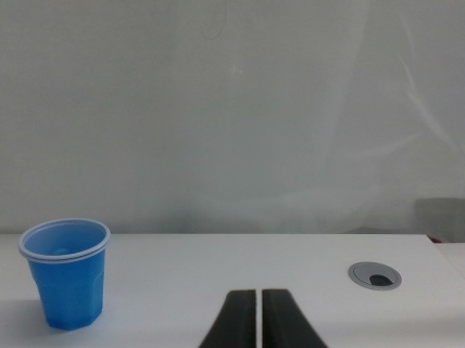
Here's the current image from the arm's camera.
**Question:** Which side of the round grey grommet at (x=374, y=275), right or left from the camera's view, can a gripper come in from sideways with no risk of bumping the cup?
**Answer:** Right

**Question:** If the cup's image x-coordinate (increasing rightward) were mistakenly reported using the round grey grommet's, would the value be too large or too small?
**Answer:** Too large

